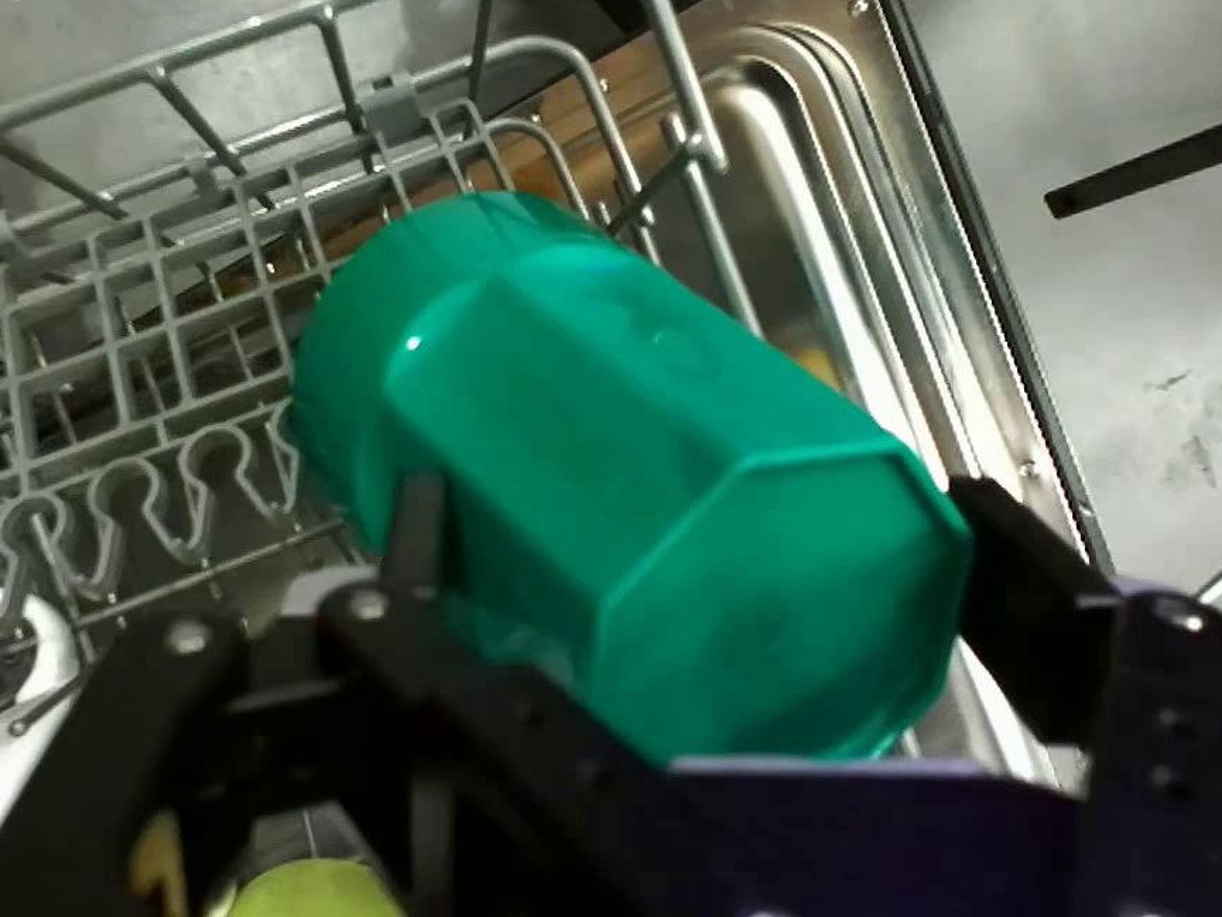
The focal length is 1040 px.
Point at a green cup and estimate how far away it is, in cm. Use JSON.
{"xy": [718, 544], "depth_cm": 13.9}
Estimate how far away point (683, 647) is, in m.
0.140
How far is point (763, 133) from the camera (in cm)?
37.6
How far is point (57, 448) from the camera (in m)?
0.224
